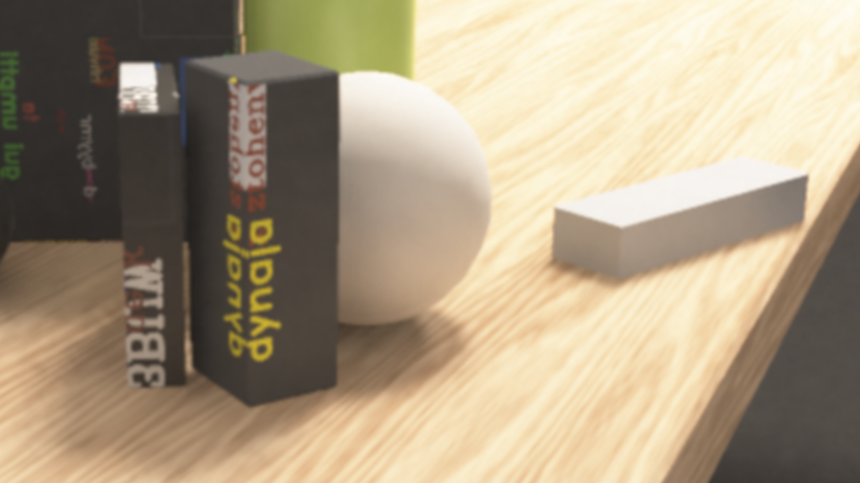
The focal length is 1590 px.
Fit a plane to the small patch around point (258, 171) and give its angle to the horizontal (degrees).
90 deg.
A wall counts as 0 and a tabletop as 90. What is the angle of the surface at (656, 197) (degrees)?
90 deg.
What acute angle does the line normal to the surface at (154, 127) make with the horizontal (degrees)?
0 deg.
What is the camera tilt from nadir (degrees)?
72 deg.
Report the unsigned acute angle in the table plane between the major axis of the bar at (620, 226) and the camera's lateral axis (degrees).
44 deg.
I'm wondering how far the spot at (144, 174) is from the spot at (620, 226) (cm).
15.7 centimetres.
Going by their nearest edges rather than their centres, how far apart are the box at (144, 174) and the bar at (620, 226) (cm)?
11.9 centimetres.
